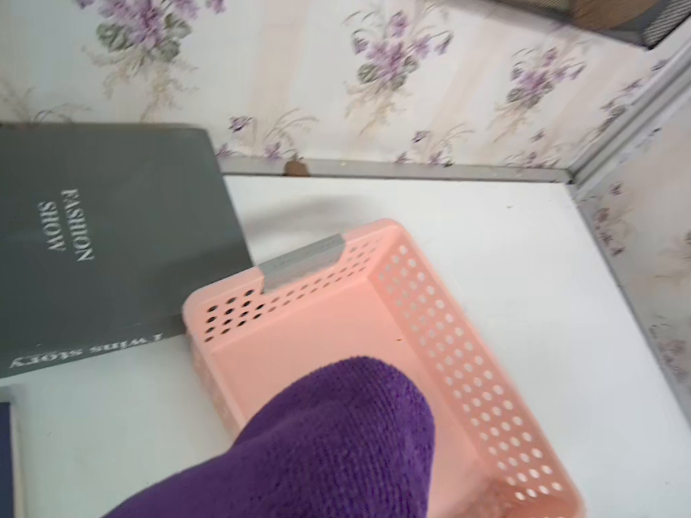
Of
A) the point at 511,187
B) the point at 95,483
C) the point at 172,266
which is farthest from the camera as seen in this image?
the point at 511,187

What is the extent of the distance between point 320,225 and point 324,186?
5.4 centimetres

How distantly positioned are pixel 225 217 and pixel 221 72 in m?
0.133

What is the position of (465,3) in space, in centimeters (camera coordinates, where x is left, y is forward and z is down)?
(-12.4, 47.2, -23.8)

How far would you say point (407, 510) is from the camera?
0.079 m

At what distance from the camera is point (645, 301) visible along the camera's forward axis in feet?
2.271

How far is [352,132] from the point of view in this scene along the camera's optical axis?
56.2 cm

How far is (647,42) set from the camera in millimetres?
447

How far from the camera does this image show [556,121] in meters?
0.672

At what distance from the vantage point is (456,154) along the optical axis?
0.658 meters

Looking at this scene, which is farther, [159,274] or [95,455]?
[159,274]

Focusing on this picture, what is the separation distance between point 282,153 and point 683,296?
61.7 centimetres

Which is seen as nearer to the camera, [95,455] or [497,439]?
[95,455]

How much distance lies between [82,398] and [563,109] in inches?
26.20

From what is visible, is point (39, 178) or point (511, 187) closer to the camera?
point (39, 178)

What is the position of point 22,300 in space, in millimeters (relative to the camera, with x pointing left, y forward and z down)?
(218, 332, 29)

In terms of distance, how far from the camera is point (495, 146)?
66.9 centimetres

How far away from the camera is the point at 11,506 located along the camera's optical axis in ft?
0.950

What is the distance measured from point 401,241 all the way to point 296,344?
133 millimetres

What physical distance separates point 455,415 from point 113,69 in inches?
16.57

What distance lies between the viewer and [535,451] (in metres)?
0.365

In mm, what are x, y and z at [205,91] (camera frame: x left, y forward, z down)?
(130, 464, -146)

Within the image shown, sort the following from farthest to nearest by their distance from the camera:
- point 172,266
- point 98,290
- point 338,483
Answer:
point 172,266 → point 98,290 → point 338,483
